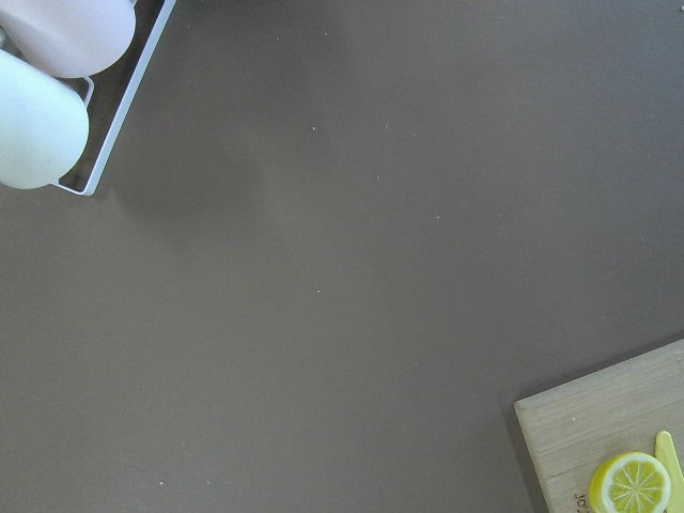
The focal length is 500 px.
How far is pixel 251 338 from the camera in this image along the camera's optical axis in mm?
412

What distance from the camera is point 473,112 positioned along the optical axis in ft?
1.359

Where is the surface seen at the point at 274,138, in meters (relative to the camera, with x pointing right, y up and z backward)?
(-0.056, 0.099, -0.408)

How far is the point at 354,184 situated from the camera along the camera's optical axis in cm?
41.2

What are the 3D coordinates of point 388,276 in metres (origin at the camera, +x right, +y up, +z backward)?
(0.038, -0.014, -0.415)

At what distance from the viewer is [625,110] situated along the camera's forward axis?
1.376 ft

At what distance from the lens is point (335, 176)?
0.411m

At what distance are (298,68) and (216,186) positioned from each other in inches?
4.63

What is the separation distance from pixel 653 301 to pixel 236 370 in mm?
359

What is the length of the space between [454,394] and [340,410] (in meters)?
0.097

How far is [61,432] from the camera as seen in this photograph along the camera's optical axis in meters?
0.407

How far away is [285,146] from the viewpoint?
0.409 m

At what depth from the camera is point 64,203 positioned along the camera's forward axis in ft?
1.322

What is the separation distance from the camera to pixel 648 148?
42.1 cm

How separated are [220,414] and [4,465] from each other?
182 millimetres

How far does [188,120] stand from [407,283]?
22.4cm

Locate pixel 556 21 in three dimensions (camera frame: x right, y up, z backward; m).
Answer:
(0.179, 0.199, -0.415)

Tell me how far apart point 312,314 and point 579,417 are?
23.6 centimetres
